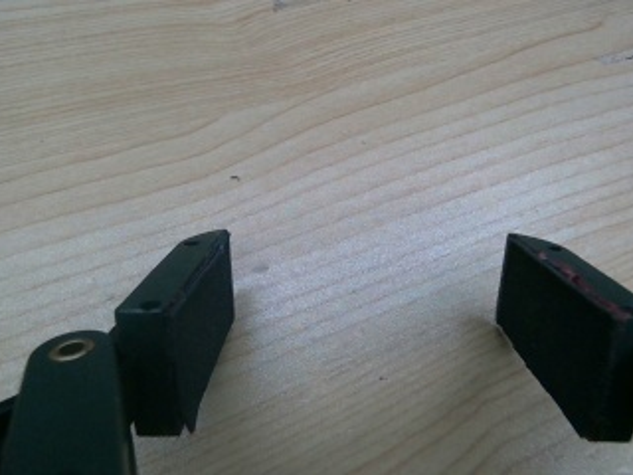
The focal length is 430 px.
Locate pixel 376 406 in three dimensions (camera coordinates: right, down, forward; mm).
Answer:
(14, 40, 100)

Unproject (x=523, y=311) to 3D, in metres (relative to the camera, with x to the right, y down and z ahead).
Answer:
(0.040, 0.014, 0.082)

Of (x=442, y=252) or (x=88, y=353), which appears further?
(x=442, y=252)

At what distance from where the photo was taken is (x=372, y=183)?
0.428 ft

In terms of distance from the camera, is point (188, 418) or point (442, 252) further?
point (442, 252)

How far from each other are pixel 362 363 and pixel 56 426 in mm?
69

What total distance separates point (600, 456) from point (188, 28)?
183mm

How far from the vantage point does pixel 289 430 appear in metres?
0.097

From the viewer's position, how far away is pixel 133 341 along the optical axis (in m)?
0.065

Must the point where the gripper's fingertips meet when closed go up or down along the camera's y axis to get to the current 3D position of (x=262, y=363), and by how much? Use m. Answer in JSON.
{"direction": "down", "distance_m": 0.023}

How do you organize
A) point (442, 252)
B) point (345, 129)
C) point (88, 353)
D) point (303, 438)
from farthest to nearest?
point (345, 129) > point (442, 252) > point (303, 438) > point (88, 353)

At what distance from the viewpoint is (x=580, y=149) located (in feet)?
0.455

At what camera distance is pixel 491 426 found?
3.88 inches

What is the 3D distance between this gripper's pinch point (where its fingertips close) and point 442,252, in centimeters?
2.5

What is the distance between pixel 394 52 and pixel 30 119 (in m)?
0.127

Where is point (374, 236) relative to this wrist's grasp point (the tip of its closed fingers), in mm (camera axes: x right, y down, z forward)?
(5, -8, 8)

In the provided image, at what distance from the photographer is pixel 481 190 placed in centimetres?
13.0

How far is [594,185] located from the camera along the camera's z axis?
0.132m

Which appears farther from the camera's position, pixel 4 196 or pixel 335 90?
pixel 335 90

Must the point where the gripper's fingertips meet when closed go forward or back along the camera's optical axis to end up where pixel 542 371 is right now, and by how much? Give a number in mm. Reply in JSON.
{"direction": "back", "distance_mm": 38}

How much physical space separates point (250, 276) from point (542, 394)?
79mm

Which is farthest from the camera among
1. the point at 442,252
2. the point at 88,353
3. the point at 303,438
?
the point at 442,252

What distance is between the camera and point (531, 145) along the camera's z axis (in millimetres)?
139

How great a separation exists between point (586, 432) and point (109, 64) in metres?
0.172

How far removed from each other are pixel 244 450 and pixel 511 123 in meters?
0.128

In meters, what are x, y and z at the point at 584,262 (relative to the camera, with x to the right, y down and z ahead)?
(0.048, 0.004, 0.076)

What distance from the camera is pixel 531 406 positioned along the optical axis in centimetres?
10.0
